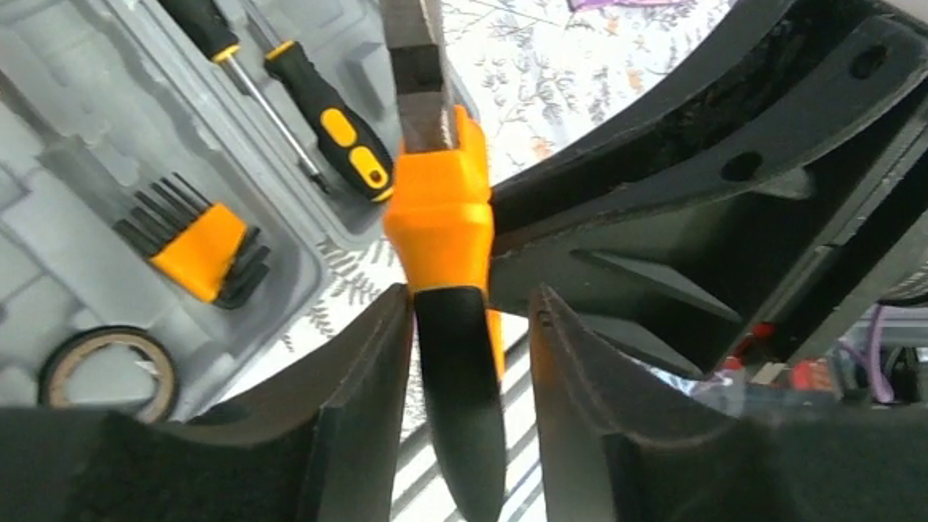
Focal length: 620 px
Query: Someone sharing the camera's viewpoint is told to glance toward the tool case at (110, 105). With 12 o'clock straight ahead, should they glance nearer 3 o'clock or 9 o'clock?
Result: 9 o'clock
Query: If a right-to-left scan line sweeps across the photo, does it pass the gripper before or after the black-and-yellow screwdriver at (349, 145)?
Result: before
